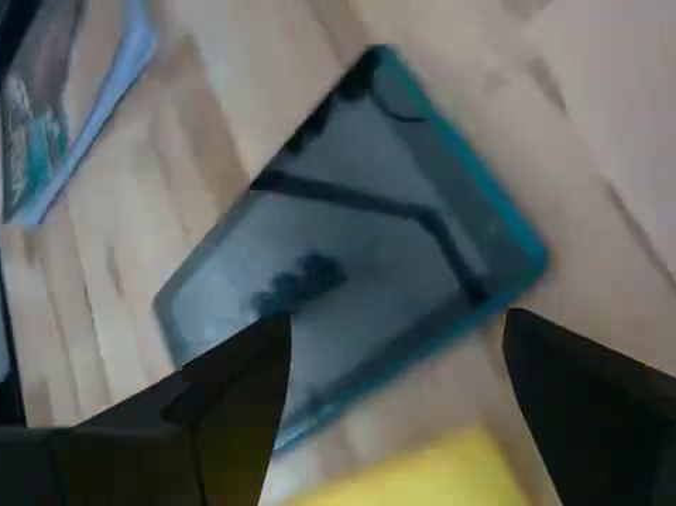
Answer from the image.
how far away is the tablet at (350, 267) from the spot at pixel (299, 272)
Options: 5.8 centimetres | 2.8 centimetres
2.8 centimetres
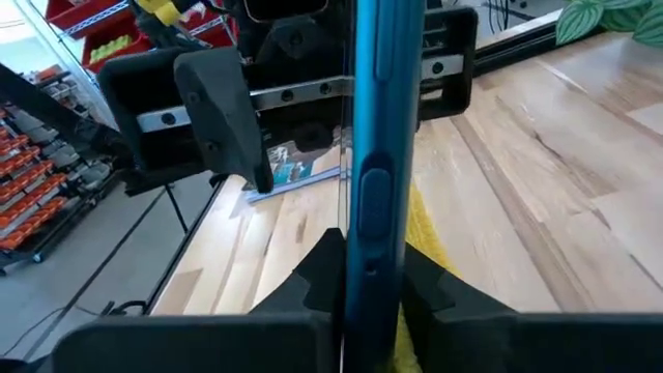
how far away is the spot at pixel (561, 28) from the tablet at (375, 155)
Options: 27.9 centimetres | 53.2 centimetres
53.2 centimetres
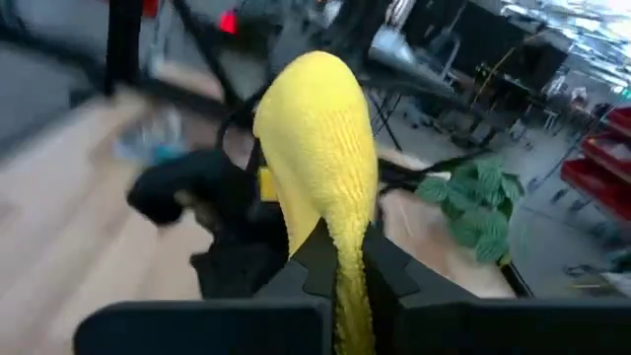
how far away is the cloth at (344, 261) from the spot at pixel (550, 170)
Options: 3015.0 centimetres | 477.7 centimetres | 882.8 centimetres | 1631.5 centimetres
477.7 centimetres
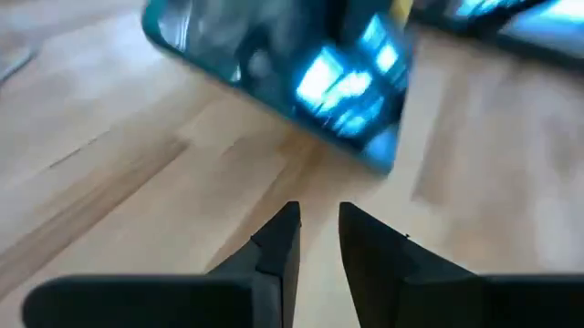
how far away is the spot at pixel (431, 80) from the spot at pixel (465, 215)
Options: 9.6 centimetres | 14.6 centimetres | 22.3 centimetres | 34.2 centimetres
22.3 centimetres
